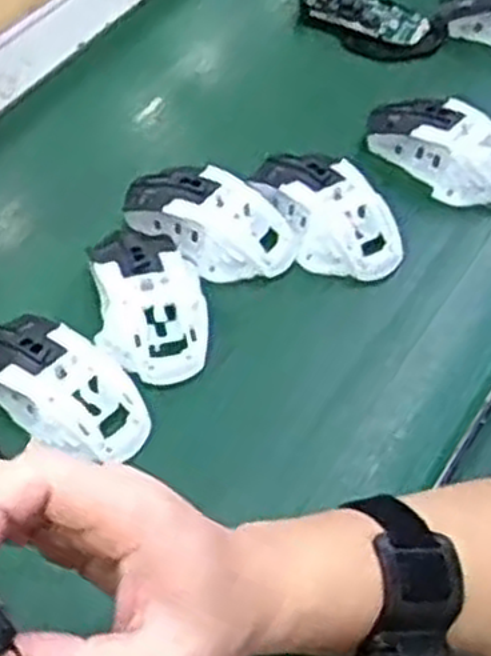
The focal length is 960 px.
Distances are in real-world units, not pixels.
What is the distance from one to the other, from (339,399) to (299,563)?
194mm

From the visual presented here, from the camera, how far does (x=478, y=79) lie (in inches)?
30.02

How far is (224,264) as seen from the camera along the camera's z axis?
1.959ft

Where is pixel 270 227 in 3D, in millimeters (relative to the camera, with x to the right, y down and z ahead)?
(15, -62, 611)

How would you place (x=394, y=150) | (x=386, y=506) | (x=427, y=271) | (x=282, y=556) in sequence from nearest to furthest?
(x=282, y=556)
(x=386, y=506)
(x=427, y=271)
(x=394, y=150)

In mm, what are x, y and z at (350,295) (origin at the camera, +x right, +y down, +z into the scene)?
(63, -19, 597)

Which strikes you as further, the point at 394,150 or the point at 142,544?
the point at 394,150

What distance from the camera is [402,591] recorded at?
381 mm

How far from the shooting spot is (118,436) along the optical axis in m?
0.51

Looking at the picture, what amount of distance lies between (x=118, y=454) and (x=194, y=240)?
0.16m

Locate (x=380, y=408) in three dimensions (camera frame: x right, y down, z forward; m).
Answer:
(0.077, 0.047, 0.559)

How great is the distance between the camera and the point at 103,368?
0.52 meters

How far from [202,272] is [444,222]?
166 millimetres

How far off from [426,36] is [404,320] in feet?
0.95

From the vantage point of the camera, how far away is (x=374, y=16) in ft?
2.56

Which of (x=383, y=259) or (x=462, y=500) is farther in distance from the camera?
(x=383, y=259)

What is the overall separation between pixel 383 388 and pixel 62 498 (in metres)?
0.29

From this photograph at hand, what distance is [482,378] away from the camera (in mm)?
577

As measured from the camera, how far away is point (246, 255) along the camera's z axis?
596 millimetres

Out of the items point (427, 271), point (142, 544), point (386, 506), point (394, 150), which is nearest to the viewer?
point (142, 544)

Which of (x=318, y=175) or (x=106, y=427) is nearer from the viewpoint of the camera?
(x=106, y=427)

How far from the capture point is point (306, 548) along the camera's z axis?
15.09 inches

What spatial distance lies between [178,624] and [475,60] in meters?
0.58
